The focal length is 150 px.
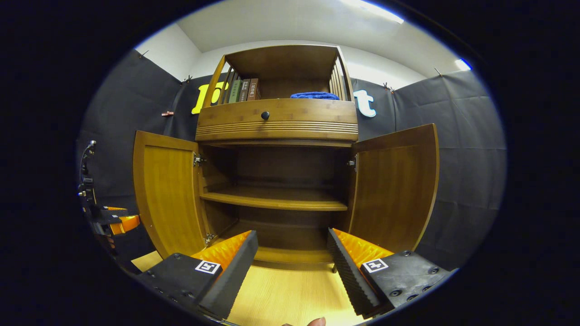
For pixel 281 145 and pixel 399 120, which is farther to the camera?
pixel 399 120

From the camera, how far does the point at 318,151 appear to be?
82.6cm

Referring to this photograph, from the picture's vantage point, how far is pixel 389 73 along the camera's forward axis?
963 millimetres

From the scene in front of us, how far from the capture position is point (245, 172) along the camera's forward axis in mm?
841

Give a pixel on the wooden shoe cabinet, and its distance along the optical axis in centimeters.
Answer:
(277, 124), 42.4 centimeters

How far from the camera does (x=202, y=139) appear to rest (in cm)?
43.1

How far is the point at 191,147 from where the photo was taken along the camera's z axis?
16.42 inches

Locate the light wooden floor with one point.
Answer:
[290, 294]

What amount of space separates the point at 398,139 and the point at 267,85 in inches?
34.71

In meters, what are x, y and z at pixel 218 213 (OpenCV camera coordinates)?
(-0.354, 0.262, 0.605)

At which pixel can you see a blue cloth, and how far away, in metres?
(315, 95), 0.502 metres

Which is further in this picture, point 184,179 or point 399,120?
point 399,120

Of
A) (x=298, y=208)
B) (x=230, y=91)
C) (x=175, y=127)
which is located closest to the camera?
(x=298, y=208)

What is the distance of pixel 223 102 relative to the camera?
647 millimetres

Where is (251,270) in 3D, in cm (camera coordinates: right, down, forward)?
(-17.6, 52.8, 47.0)

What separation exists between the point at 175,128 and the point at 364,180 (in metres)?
1.256

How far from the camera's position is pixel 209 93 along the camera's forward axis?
0.461m

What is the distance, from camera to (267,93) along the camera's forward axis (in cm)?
80.9

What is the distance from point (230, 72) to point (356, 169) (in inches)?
35.28

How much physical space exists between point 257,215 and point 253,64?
40.57 inches
